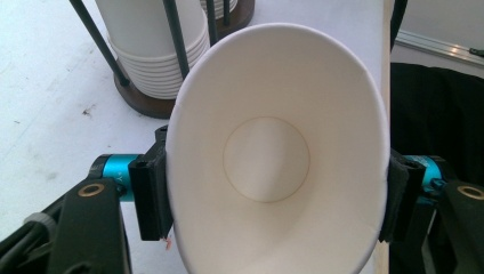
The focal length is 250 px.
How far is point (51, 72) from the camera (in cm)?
24.1
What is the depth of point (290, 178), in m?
0.145
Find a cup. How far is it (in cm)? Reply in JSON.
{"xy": [274, 166], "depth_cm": 14.6}
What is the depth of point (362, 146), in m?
0.089
